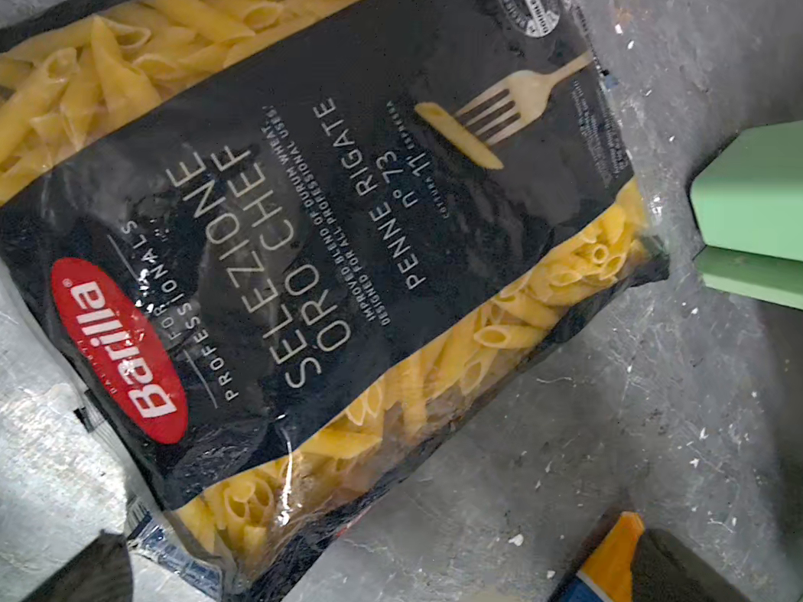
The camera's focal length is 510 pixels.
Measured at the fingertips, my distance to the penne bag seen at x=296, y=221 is 4.1 in.
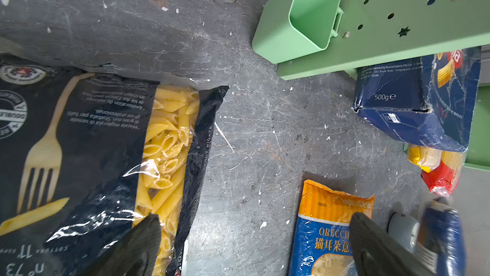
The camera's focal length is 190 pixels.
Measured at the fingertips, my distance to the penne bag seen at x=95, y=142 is 4.9 in.
